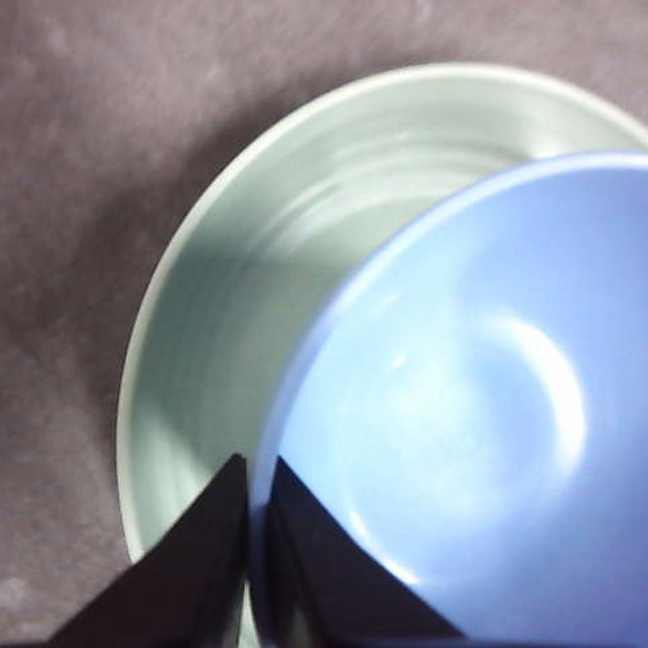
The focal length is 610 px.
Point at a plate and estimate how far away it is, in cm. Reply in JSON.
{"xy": [220, 285], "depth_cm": 16.4}
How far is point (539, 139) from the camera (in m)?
0.181
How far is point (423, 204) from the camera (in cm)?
18.5
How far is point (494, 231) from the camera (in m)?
0.135
